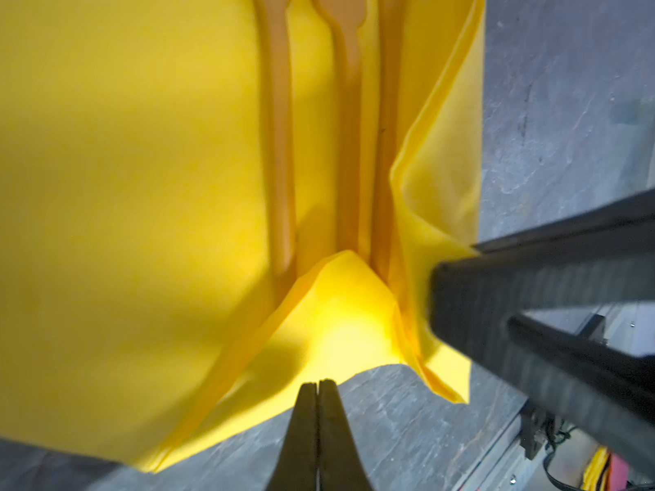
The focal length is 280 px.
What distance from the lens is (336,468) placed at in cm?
6.3

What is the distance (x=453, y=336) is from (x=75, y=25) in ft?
0.360

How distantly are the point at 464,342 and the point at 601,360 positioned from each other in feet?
0.105

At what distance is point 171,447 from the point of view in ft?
0.293

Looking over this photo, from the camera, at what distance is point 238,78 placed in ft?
0.266

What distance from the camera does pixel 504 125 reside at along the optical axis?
6.80 inches

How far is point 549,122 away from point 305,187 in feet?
0.679

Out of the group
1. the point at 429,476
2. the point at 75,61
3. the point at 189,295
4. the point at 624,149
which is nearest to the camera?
the point at 75,61

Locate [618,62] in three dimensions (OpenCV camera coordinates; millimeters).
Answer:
(262, -155, 263)

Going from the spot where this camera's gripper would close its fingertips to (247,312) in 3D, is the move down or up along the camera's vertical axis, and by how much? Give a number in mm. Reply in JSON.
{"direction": "up", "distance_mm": 27}

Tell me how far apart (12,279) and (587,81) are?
0.354 meters

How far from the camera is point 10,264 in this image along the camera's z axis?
0.061 m

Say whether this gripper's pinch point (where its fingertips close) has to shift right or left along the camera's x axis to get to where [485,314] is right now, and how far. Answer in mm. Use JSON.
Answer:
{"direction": "right", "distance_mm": 39}

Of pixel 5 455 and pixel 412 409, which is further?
pixel 412 409

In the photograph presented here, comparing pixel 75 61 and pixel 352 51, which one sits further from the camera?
pixel 352 51

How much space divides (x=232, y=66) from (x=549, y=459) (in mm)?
508

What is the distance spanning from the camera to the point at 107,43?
0.064 metres

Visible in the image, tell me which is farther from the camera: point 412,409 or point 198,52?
point 412,409

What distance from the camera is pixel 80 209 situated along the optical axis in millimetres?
67

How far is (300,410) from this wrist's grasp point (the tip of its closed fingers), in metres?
0.017

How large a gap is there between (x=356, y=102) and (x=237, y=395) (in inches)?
4.23

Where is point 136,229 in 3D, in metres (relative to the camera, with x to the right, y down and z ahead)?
(-0.053, -0.004, 0.074)

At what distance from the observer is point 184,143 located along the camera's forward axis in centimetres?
7.6

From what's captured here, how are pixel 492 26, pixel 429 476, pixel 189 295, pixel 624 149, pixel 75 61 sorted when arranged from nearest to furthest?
1. pixel 75 61
2. pixel 189 295
3. pixel 492 26
4. pixel 429 476
5. pixel 624 149

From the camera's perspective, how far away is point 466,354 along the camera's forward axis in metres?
0.064

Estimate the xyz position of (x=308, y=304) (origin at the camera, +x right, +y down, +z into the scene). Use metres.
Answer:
(-0.007, 0.020, 0.100)

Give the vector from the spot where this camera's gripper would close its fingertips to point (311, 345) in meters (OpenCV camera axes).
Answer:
(0.000, -0.014, 0.011)
